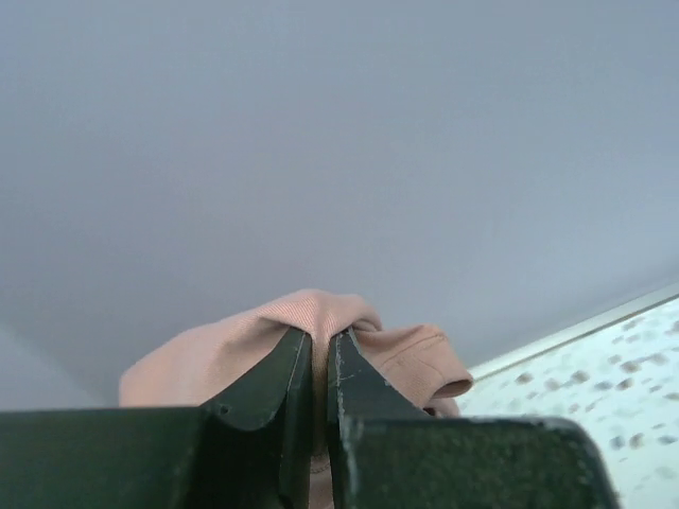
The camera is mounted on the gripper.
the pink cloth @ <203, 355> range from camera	5 inches
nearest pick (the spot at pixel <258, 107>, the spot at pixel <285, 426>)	the spot at pixel <285, 426>
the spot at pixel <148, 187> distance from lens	15 inches
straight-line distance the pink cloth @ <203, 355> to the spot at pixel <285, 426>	3 inches
